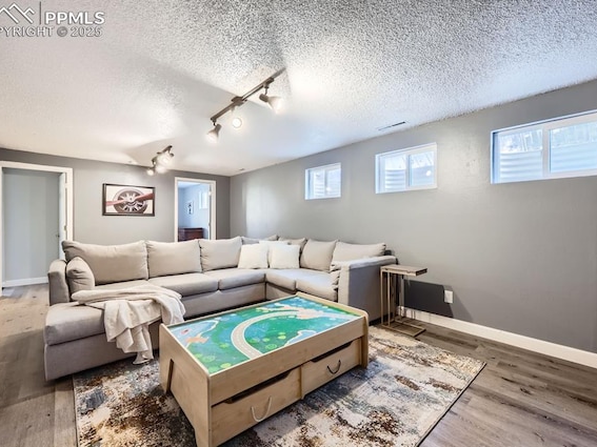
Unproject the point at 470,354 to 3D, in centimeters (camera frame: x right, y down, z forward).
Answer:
(148, 114, 228)

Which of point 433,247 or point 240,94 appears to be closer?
point 240,94

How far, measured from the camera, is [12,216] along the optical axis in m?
5.09

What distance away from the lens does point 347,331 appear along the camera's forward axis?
1937mm

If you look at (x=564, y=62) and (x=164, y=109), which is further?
(x=164, y=109)

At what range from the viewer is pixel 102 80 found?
223cm

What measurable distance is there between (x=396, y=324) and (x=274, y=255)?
1.92 metres

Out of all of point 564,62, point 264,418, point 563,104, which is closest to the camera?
point 264,418

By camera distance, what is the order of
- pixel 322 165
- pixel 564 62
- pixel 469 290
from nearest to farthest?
pixel 564 62 < pixel 469 290 < pixel 322 165

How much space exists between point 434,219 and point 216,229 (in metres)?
4.95

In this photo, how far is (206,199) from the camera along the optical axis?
7.78 m

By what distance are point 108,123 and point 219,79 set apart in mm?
1845

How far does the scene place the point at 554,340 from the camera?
225 centimetres

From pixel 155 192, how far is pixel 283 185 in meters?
2.73

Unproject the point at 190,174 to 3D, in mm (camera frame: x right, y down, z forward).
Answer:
(-2403, -1102, 6171)

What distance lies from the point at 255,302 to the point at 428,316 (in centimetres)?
216

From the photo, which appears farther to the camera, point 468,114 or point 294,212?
point 294,212

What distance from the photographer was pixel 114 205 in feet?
17.3

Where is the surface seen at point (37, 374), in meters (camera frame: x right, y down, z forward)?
(-1.93, 1.13, 2.10)

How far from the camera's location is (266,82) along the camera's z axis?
7.10ft

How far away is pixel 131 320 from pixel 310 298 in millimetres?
1500

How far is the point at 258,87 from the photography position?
226 centimetres

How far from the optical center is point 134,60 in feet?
6.42
